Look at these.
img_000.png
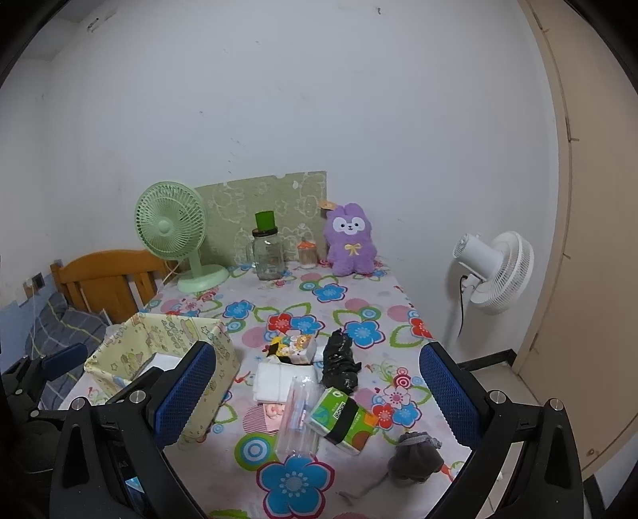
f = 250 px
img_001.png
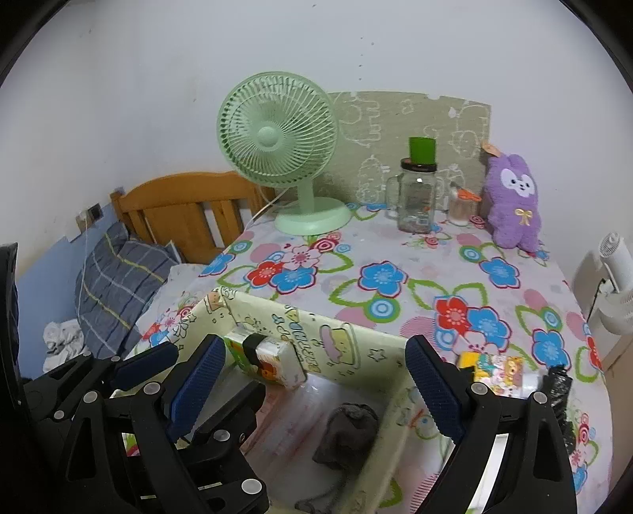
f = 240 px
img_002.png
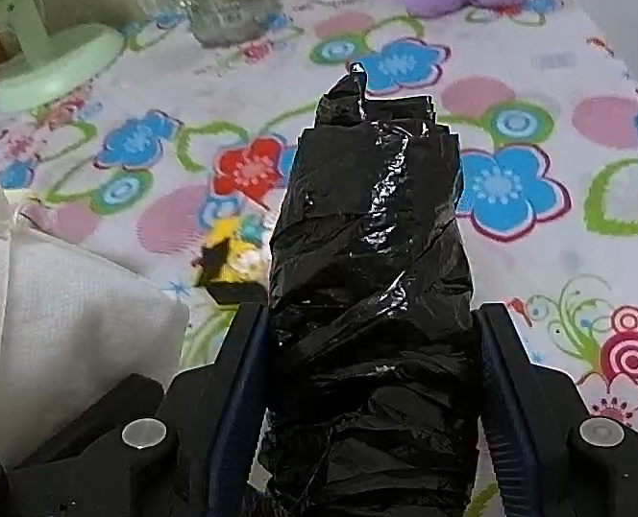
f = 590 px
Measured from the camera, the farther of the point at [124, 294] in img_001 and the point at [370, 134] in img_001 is the point at [124, 294] in img_001.
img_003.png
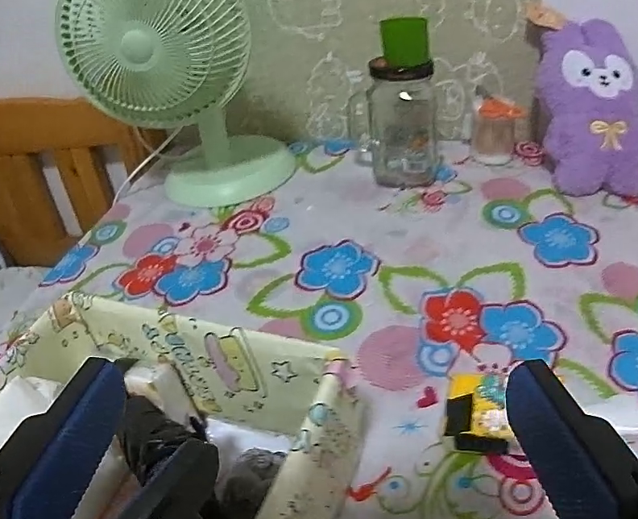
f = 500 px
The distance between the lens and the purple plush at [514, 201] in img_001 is thirty-five centimetres.
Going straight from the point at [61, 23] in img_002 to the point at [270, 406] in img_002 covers seventy-four centimetres.
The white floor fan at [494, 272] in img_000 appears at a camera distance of sixty-one centimetres.
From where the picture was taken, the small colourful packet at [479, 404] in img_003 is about twenty-eight centimetres away.
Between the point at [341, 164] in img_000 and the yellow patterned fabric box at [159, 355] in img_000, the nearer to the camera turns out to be the yellow patterned fabric box at [159, 355] in img_000.
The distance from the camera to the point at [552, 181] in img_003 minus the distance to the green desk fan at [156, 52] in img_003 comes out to eleven centimetres.
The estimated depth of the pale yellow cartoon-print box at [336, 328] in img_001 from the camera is seventeen centimetres.
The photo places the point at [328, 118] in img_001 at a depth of thirty-two centimetres.
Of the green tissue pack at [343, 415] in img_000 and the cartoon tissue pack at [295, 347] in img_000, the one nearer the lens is the green tissue pack.
